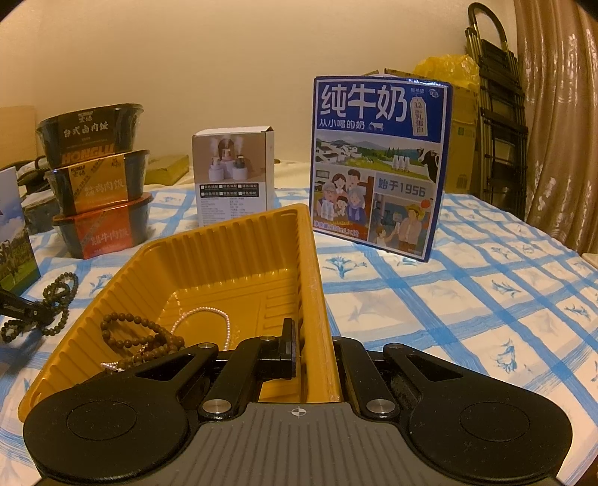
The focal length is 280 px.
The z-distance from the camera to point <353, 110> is 38.9 cm.
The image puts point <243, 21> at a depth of 91.2 cm.
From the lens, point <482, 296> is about 32.3 cm away.
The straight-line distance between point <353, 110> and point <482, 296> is 33.7 cm.
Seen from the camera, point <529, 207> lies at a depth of 131.2 cm.
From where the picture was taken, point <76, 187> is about 34.0 cm away.
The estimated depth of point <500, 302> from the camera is 30.8 cm.
